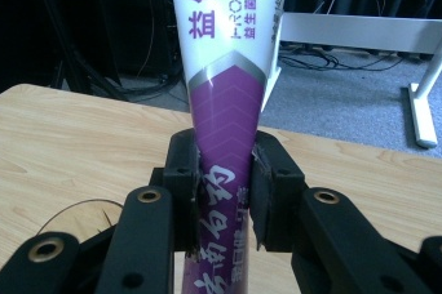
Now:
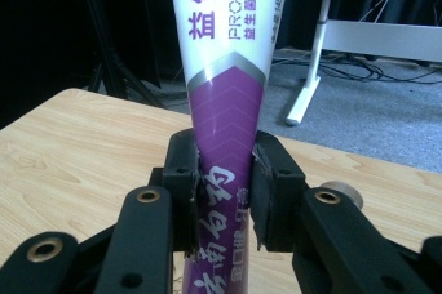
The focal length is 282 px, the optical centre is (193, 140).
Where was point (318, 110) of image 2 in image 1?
[279, 99]
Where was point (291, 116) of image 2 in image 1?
hidden
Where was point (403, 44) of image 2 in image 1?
[352, 34]
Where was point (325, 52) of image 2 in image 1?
[285, 43]
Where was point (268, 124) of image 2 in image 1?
hidden
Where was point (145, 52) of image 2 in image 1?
[107, 48]
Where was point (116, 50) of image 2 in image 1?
[78, 47]
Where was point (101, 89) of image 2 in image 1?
[64, 87]
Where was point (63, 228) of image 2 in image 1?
[8, 216]
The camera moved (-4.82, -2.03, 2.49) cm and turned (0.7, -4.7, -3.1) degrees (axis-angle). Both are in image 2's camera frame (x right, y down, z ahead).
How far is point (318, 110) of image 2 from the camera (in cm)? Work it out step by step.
In image 1: (279, 99)
Lens distortion: small
Corrected for the turn = (279, 99) rotated by (-0.7, 4.7, 3.1) degrees = (307, 107)
Parallax in x = 307 − 318 = -11 px
Pixels from centre = 307 − 193 = 114 px
Depth = (focal length × move right − pixels from centre × move ahead) / parallax = (282 × (-4.82) − 114 × 2.49) / (-11) = (-1359.24 − 283.86) / (-11) = -1643.1 / (-11) = 149.4 cm
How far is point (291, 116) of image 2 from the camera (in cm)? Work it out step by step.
In image 1: hidden, so can't triangulate
Estimated depth ≈ 139.3 cm
